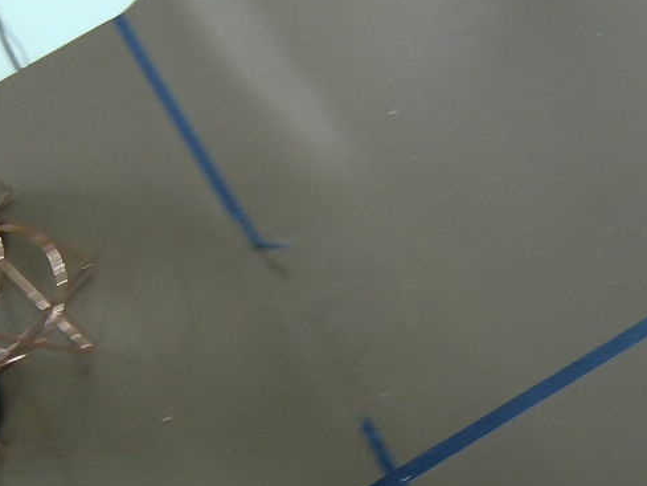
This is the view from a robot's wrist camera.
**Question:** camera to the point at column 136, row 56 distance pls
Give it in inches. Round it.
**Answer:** About 19 in.

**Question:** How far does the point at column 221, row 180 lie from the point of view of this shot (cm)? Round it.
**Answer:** Its depth is about 42 cm.

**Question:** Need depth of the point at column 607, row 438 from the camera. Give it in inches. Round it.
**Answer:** About 13 in from the camera.

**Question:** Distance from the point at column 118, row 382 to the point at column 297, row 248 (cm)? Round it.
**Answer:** Just about 14 cm.

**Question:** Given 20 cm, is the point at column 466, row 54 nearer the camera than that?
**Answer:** No

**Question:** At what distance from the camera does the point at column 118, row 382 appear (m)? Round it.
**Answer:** The point at column 118, row 382 sits about 0.39 m away.

